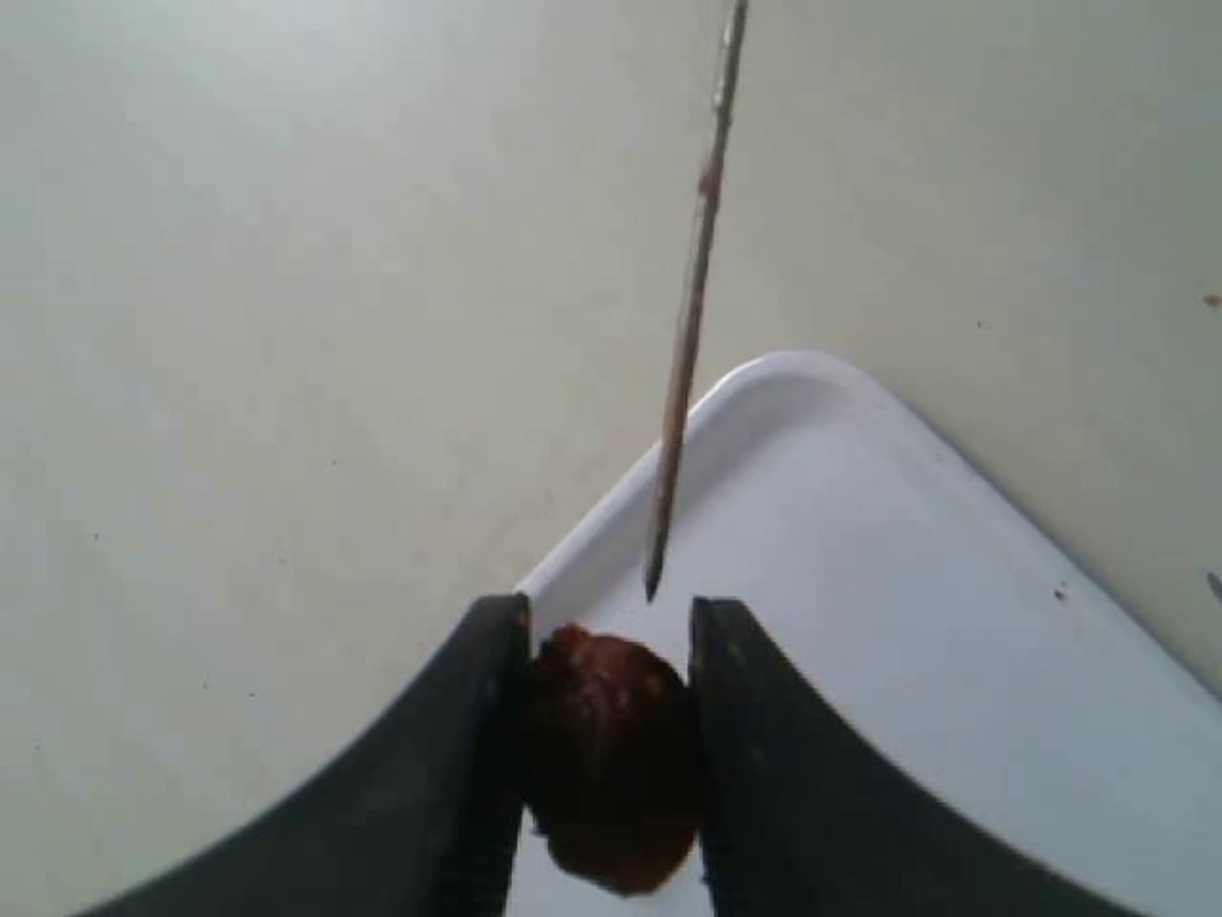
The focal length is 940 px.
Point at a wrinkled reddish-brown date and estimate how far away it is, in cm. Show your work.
Location: (608, 711)
Opposite edges: (524, 760), (697, 760)
Span in pixels = 697 - 524 = 173 px
Real span ≈ 2.0 cm
Distance = focal length · real span / span in pixels = 940 · 2.0 / 173 = 10.9 cm
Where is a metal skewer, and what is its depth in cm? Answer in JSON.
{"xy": [732, 39], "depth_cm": 26.4}
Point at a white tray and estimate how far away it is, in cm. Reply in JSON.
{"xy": [951, 635], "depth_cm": 23.9}
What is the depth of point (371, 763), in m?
0.08
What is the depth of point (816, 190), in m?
0.26
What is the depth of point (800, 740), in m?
0.08
